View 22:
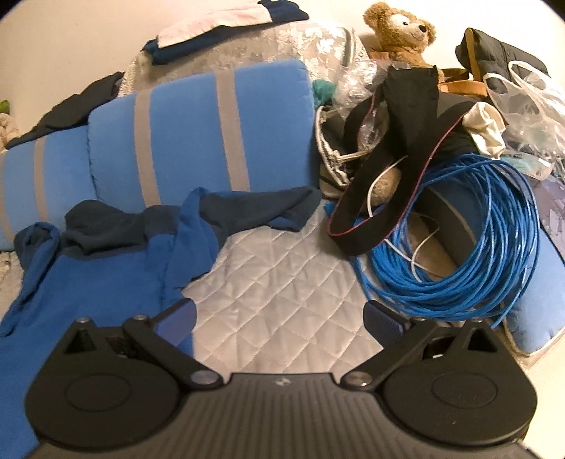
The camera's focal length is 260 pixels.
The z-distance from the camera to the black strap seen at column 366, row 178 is forty-eight centimetres.
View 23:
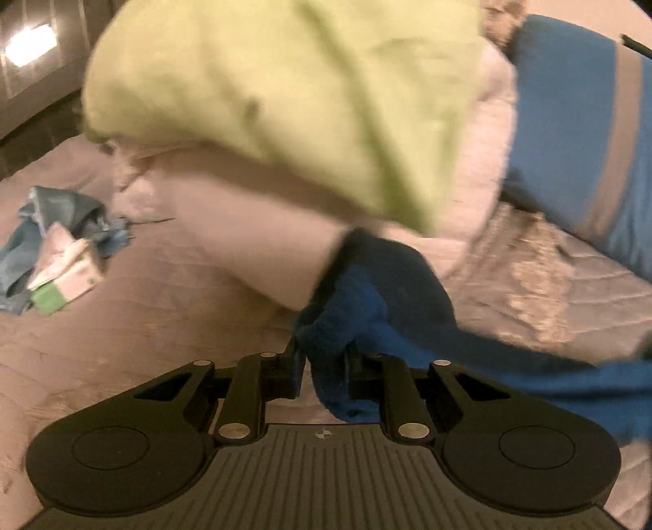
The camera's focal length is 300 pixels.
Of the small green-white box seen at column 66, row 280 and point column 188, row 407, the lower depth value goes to point column 188, row 407.
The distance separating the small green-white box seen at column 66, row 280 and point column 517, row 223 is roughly sixty centimetres.
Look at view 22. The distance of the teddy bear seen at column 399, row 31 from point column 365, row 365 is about eighty-six centimetres.
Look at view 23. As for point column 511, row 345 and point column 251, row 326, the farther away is point column 251, row 326.
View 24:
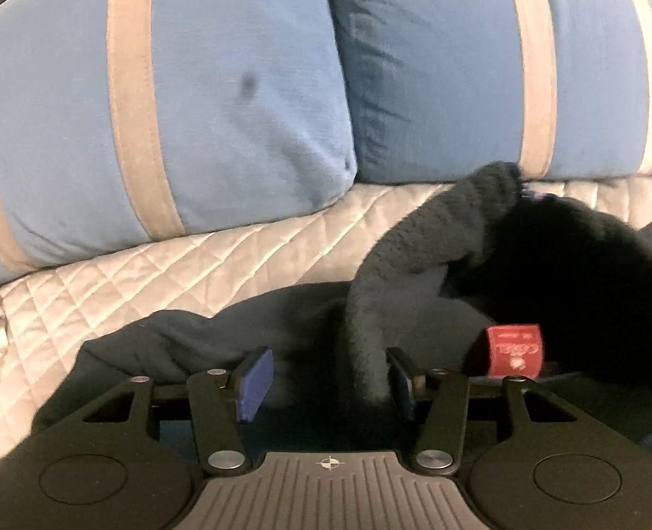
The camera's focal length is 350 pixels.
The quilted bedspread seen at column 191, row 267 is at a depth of twenty-nine centimetres.
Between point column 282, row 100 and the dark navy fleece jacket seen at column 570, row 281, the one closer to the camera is the dark navy fleece jacket seen at column 570, row 281.
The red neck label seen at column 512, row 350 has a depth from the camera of fourteen centimetres.
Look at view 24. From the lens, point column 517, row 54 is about twenty-five centimetres away.
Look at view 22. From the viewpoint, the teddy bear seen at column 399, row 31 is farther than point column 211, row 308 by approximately fifteen centimetres.
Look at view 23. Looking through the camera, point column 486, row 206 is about twenty-seven centimetres away.
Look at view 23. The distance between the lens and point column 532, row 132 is twenty-eight centimetres.
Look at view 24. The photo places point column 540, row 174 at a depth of thirty-two centimetres.
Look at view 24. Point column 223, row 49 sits twenty-four centimetres from the camera.
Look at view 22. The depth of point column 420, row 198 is forty-six centimetres.
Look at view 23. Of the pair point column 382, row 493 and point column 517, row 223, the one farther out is point column 517, row 223.
